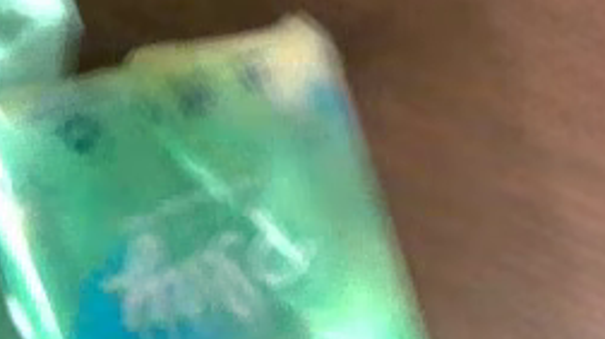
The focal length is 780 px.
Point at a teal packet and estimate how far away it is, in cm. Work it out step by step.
Pixel: (200, 258)
Edges: (29, 338), (388, 222)
Apparent size = sqrt((388 - 29)^2 + (338 - 222)^2) = 377 px
True size ≈ 4.5 cm
Distance = focal length * true size / apparent size = 780 * 4.5 / 377 = 9.3 cm
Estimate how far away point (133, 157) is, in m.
0.091
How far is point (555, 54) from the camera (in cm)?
12.6
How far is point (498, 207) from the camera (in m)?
0.128
